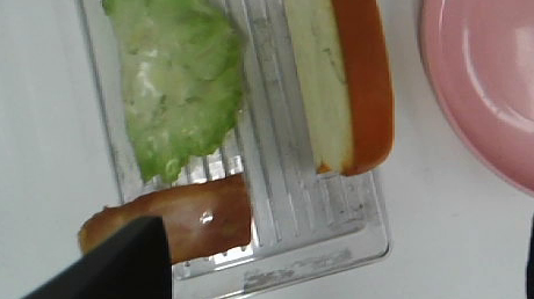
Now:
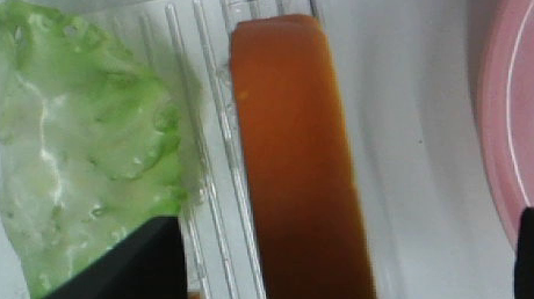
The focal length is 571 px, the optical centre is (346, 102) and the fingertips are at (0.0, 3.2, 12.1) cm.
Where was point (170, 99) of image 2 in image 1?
[232, 31]
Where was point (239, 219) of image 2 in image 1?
[269, 121]
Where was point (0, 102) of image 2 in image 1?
[131, 28]
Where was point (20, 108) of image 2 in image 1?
[144, 31]
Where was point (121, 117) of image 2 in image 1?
[204, 40]
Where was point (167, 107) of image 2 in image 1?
[231, 36]
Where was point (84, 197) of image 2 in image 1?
[180, 90]
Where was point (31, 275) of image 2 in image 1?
[142, 144]
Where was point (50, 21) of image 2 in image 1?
out of view
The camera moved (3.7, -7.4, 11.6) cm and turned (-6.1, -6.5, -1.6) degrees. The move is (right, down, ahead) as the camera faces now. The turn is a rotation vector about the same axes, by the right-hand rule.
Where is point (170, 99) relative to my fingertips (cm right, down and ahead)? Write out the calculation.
Same point in image 1: (232, 31)
Lens distortion: small
With the camera's turn undone = (232, 31) rotated by (6.1, 6.5, 1.6) degrees = (300, -32)
Parallax in y = -32 − 99 = -131 px
Pixels from centre = -32 − 102 = -134 px
Depth = (focal length × move down − pixels from centre × move ahead) / parallax = (571 × (-7.4) − (-134) × 11.6) / (-131) = (-4225.4 − (-1554.4)) / (-131) = -2671 / (-131) = 20.4 cm
Right of the camera = (x − centre x) × depth / focal length = (170 − 346) × 20.4 / 571 = -6.3 cm
Down from the camera = (y − centre y) × depth / focal length = (99 − 102) × 20.4 / 571 = -0.1 cm
Offset = (right, down, depth) − fingertips = (-6.3, -0.1, 20.4) − (0.0, 3.2, 12.1) = (-6.3, -3.3, 8.3) cm
Between the fingers? no
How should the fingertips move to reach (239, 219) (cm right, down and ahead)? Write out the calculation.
Same point in image 1: (269, 121)
Lens distortion: small
With the camera's turn undone = (269, 121) rotated by (6.1, 6.5, 1.6) degrees = (335, 59)
Parallax in y = 59 − 219 = -160 px
Pixels from centre = 59 − 102 = -43 px
Depth = (focal length × move down − pixels from centre × move ahead) / parallax = (571 × (-7.4) − (-43) × 11.6) / (-160) = (-4225.4 − (-498.8)) / (-160) = -3726.6 / (-160) = 23.3 cm
Right of the camera = (x − centre x) × depth / focal length = (239 − 346) × 23.3 / 571 = -4.4 cm
Down from the camera = (y − centre y) × depth / focal length = (219 − 102) × 23.3 / 571 = 4.8 cm
Offset = (right, down, depth) − fingertips = (-4.4, 4.8, 23.3) − (0.0, 3.2, 12.1) = (-4.4, 1.6, 11.2) cm
Between the fingers? no
